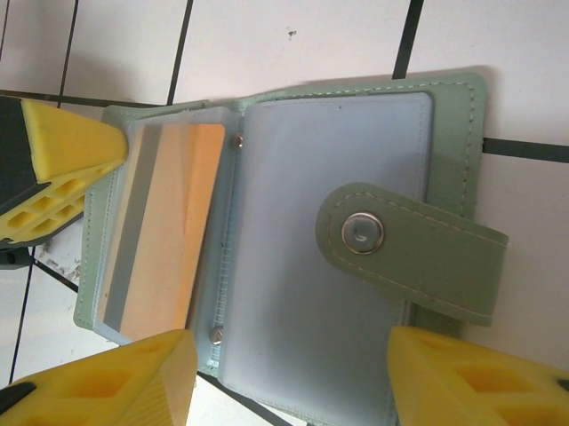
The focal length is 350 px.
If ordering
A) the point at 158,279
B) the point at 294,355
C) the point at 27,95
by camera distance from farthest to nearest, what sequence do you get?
the point at 27,95 → the point at 158,279 → the point at 294,355

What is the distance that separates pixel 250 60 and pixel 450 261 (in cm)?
10.1

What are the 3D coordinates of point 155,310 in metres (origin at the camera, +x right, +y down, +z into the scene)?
(-0.048, 0.035, 0.130)

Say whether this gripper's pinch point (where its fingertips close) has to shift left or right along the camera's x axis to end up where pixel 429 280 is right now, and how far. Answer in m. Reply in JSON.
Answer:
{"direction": "right", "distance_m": 0.031}

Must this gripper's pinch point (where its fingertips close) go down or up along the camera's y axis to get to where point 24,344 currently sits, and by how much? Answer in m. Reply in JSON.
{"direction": "down", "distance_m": 0.045}

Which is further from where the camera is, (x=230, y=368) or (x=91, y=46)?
(x=91, y=46)

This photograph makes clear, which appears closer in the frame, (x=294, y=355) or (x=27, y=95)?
(x=294, y=355)

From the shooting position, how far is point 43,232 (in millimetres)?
164

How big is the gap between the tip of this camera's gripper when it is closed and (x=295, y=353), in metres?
0.014

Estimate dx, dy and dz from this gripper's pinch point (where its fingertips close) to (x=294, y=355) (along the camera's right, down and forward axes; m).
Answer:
(0.001, 0.007, 0.012)

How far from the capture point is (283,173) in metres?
0.110

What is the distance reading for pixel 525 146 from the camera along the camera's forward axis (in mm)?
86

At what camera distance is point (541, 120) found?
8.4cm

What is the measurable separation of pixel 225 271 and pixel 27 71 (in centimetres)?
22.1

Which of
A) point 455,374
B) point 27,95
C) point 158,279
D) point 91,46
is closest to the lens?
point 455,374

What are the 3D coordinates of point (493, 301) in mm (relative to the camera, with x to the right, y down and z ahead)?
(48, 20, 80)

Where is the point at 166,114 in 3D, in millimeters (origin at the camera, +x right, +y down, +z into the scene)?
(-51, -45, 153)

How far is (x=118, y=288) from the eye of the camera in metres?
0.144

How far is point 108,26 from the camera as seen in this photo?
185 millimetres

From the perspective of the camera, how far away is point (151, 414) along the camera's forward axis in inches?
2.60

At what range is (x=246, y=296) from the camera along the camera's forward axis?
0.382 feet

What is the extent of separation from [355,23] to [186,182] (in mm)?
78

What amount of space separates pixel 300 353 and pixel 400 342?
0.033 meters

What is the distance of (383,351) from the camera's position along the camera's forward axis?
0.302 ft

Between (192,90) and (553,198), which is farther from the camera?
(192,90)

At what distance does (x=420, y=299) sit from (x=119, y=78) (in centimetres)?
17.5
